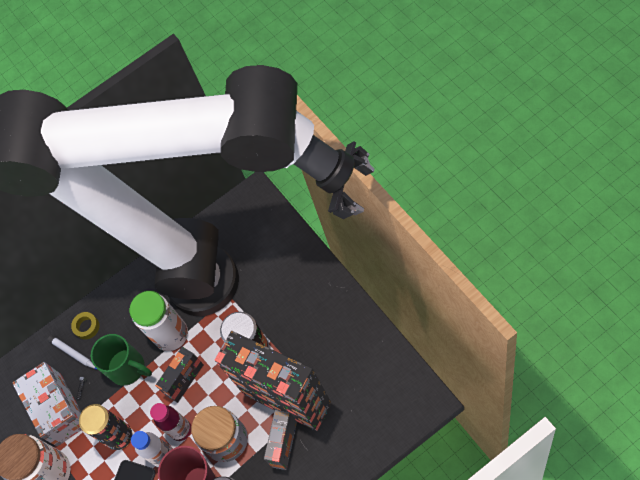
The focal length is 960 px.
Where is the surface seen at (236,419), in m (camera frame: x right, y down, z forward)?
(-0.145, 0.313, 1.681)

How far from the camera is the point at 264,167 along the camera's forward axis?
1432 millimetres

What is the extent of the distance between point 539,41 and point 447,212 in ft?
2.102

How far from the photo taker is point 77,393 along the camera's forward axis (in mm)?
1824

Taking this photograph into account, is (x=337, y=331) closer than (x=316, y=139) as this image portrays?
No

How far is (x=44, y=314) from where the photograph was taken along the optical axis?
7.470 ft

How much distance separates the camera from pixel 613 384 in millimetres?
2489

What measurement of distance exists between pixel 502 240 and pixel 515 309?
20.8cm

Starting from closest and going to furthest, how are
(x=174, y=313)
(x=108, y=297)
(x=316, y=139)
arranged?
1. (x=316, y=139)
2. (x=174, y=313)
3. (x=108, y=297)

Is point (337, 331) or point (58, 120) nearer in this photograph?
point (58, 120)

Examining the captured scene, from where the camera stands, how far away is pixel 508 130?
284.4 centimetres

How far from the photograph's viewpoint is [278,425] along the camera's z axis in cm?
167.1

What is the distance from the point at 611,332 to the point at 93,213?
1548mm

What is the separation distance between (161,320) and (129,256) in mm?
635

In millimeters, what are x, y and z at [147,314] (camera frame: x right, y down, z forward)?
(-306, 132, 1712)

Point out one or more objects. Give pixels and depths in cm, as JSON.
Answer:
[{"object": "bottle", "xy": [150, 446], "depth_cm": 165.4}]

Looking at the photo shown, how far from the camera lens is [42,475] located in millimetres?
1670

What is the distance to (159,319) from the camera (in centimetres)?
171.2
